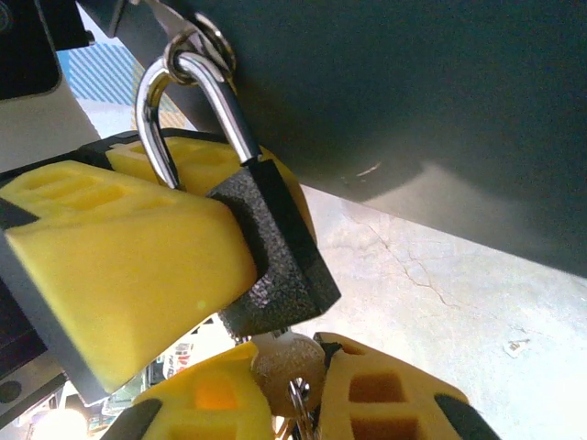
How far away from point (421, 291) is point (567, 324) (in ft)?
0.229

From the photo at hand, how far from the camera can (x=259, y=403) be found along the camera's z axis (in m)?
0.061

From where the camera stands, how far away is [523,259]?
13.8cm

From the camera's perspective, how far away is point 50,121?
0.113 metres

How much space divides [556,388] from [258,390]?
11.9 cm

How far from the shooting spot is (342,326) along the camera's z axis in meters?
0.258

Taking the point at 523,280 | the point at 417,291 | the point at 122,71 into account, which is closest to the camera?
the point at 523,280

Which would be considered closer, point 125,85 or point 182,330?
point 182,330

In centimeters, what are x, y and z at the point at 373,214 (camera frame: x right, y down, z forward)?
(5.4, -0.5, 22.9)

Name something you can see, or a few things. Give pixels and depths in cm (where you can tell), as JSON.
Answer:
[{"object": "key", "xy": [286, 362], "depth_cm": 7.6}, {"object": "padlock", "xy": [270, 257], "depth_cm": 6.0}, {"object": "tin box", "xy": [414, 92]}]

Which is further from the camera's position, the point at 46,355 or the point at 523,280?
the point at 523,280

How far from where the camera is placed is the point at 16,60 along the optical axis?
10.2 centimetres

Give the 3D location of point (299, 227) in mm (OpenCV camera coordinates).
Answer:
(2, 1, 62)

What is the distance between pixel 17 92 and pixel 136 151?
0.042 meters

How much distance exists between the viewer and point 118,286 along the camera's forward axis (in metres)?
0.057

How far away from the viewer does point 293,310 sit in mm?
61

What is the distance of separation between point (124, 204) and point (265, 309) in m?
0.030

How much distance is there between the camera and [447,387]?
65mm
